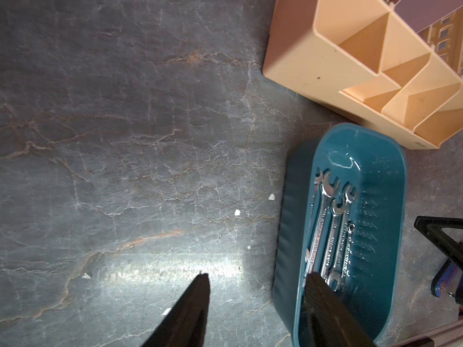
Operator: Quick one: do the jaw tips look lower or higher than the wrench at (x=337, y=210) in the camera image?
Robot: lower
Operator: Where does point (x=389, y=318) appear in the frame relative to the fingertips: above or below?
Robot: below
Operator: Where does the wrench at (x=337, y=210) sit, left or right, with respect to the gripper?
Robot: right
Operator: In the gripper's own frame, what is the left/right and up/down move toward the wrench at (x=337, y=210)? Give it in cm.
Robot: 12 centimeters right, 9 centimeters down
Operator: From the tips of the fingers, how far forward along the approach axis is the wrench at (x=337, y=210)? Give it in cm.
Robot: roughly 17 centimeters
